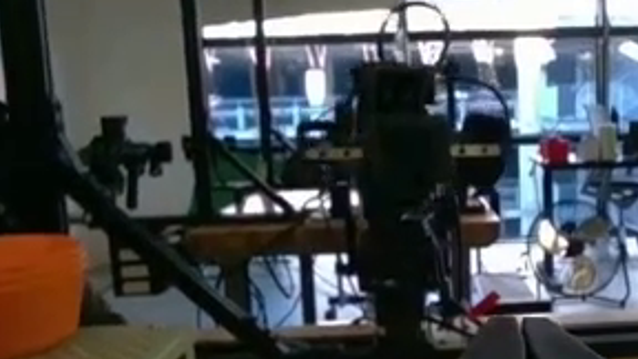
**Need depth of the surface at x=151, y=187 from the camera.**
~2.30m

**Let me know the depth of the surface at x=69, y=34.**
~4.17m

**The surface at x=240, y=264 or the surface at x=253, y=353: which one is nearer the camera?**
the surface at x=253, y=353

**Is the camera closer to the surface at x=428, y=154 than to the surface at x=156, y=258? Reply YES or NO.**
YES

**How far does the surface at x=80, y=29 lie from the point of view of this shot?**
~4.16m

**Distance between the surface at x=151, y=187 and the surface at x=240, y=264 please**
~0.57m

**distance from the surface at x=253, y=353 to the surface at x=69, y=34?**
~3.70m

